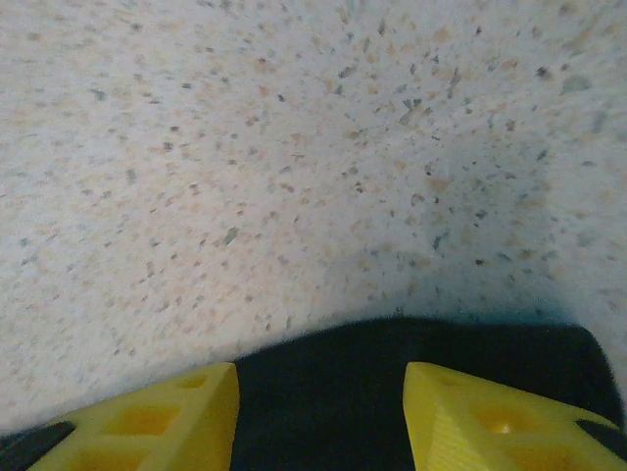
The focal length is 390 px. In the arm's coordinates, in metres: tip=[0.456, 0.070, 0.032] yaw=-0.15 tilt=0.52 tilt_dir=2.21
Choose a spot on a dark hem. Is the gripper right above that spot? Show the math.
Dark hem: pixel (322, 392)
Going straight down, the gripper lands at: (346, 351)
Gap right in the picture ≈ -0.007 m
Gap up in the picture ≈ -0.013 m
Picture right, in the arm's axes = (cos(yaw), sin(yaw)) = (cos(-0.15), sin(-0.15)) = (0.989, -0.149)
Picture up, in the arm's axes = (-sin(yaw), cos(yaw)) = (0.149, 0.989)
Move = gap right × picture right + gap up × picture up = -0.007 × (0.989, -0.149) + (-0.013) × (0.149, 0.989) = (-0.009, -0.012) m
Target = tip + move = (0.456, 0.070) + (-0.009, -0.012) = (0.447, 0.058) m
Distance to move = √((-0.009)² + (-0.012)²) = 0.015 m
Lined up (within 0.02 m)? 0.015 < 0.02, so yes
